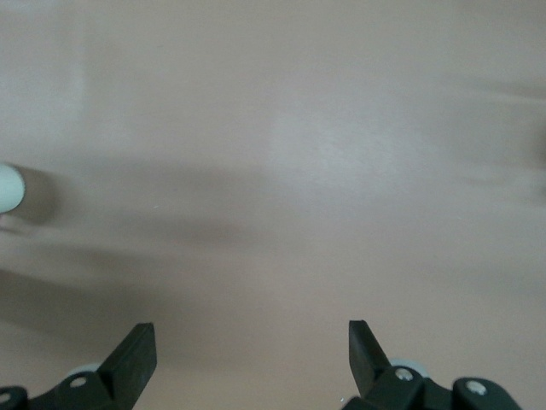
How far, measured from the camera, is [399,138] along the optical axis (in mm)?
490

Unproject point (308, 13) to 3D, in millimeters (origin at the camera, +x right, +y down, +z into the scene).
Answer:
(47, -273, 464)

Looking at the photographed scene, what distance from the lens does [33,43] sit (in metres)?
0.467

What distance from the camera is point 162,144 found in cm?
48.9

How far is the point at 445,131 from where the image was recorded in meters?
0.489

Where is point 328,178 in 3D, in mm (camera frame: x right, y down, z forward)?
(80, -41, 498)

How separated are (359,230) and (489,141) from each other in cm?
23.5

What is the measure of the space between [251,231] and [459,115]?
1.168 feet

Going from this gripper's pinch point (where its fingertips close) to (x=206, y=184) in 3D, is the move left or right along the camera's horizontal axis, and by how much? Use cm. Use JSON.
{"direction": "left", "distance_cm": 9.3}

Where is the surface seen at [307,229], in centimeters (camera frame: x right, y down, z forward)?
(5.0, 3.5, 50.9)

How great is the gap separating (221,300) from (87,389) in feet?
1.426

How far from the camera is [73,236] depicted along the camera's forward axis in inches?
19.98

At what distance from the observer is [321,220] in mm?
507

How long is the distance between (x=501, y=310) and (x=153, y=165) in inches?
23.46

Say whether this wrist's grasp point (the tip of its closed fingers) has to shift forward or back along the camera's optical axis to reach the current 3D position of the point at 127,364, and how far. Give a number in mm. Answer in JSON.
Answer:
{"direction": "back", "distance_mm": 43}

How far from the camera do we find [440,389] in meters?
0.104

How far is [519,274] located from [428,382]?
0.541m

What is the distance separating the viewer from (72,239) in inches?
20.00

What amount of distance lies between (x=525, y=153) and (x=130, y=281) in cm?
63.9

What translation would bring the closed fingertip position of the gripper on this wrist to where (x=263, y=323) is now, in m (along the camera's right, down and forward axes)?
(-0.008, 0.128, 0.366)

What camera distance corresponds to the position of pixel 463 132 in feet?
1.606

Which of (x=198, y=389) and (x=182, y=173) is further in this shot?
(x=198, y=389)

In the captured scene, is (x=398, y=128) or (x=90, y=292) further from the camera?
(x=90, y=292)

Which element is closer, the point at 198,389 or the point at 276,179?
the point at 276,179

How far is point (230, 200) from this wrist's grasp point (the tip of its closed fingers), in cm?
34.9
